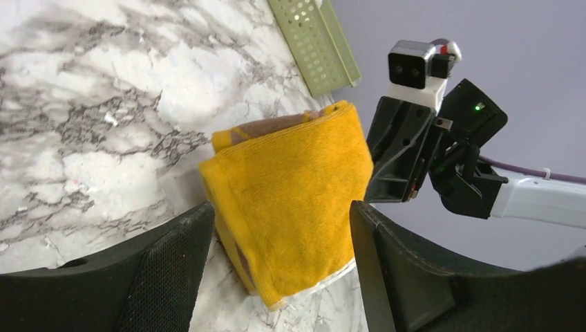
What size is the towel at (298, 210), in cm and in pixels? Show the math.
True size ~ 13.0 cm
Endpoints: (271, 118), (320, 284)
Size in pixels = sqrt((320 - 271)**2 + (284 - 118)**2) = 173 px
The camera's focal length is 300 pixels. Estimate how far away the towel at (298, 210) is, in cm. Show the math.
Depth = focal length * true size / size in pixels = 300 * 13.0 / 173 = 22.5 cm
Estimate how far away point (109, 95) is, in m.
0.20
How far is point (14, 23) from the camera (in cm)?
15.9
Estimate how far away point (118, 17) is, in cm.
22.4
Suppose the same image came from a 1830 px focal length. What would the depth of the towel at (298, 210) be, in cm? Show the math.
Depth = focal length * true size / size in pixels = 1830 * 13.0 / 173 = 137.5 cm
